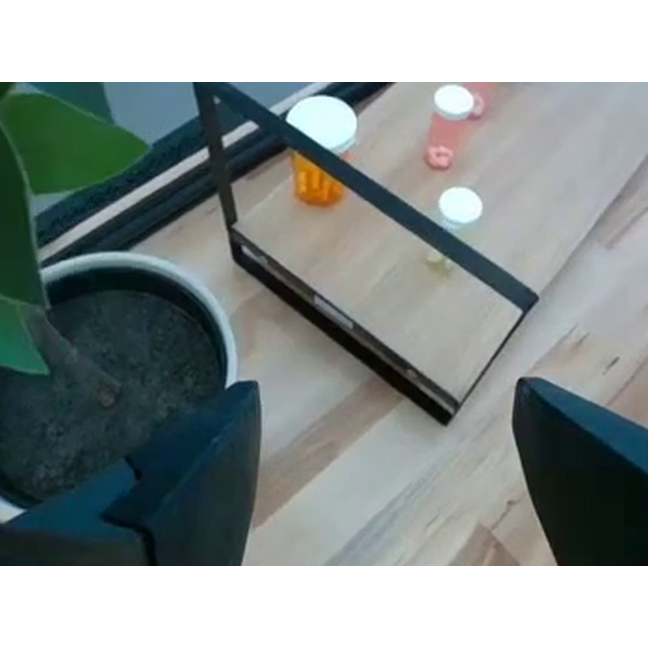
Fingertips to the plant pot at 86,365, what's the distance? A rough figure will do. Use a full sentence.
The distance separating the plant pot at 86,365 from the fingertips is 0.19 metres.

